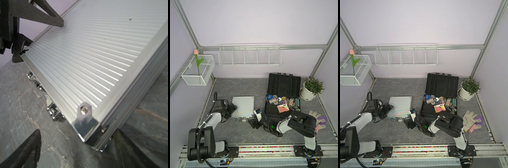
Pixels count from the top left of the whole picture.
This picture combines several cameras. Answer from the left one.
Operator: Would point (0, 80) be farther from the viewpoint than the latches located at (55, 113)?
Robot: Yes
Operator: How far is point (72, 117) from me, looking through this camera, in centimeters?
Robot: 7.7
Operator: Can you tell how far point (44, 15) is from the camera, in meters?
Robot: 0.134
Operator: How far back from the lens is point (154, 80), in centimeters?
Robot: 12.3
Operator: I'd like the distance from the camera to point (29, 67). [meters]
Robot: 0.142
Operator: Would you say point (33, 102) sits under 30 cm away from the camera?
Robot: Yes
